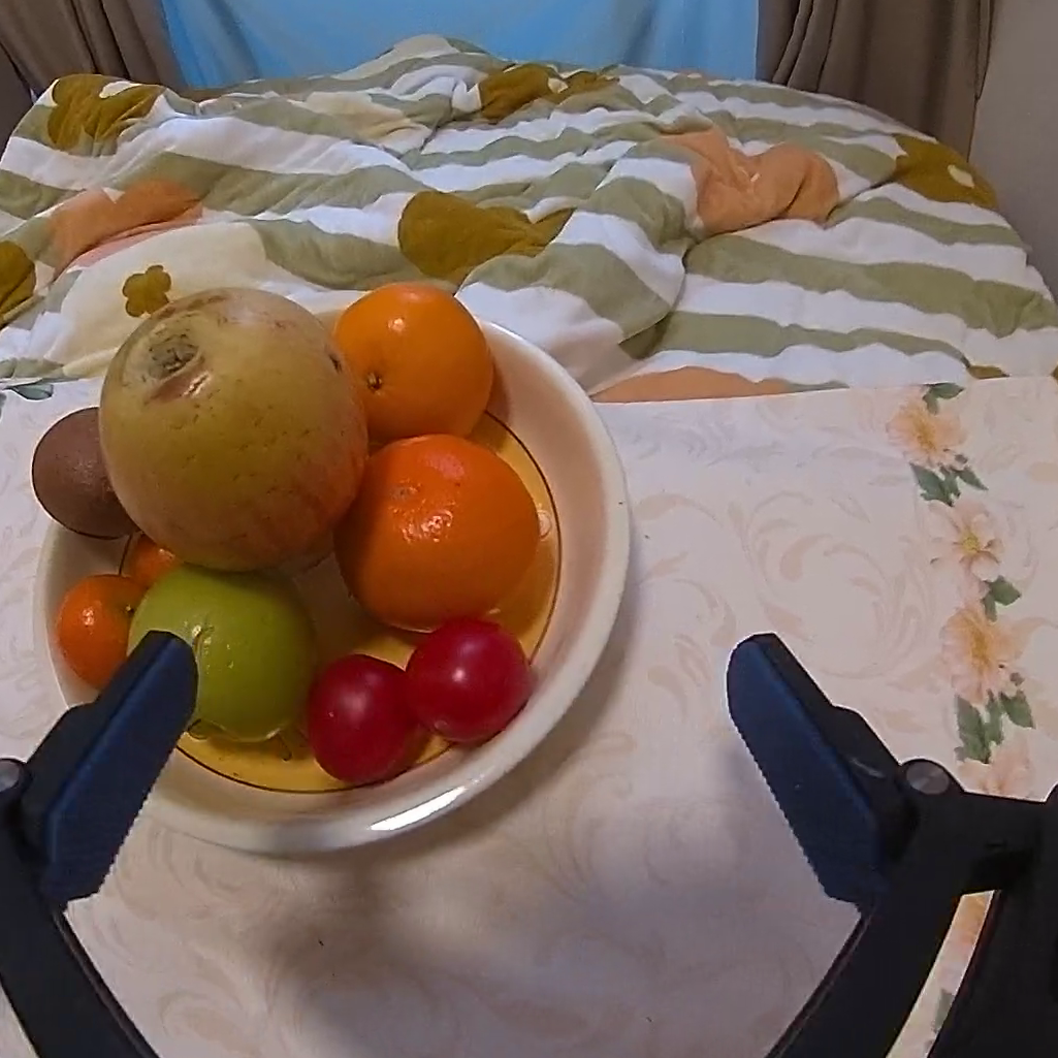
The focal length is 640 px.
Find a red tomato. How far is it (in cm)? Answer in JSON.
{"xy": [470, 671], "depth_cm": 14.8}
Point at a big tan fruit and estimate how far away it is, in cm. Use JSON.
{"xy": [229, 406], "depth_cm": 12.8}
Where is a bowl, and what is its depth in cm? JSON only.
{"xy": [550, 415], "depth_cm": 21.2}
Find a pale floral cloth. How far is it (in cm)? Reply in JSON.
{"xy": [619, 923], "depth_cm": 13.4}
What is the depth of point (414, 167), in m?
0.809
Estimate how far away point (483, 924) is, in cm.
13.9
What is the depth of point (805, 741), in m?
0.077
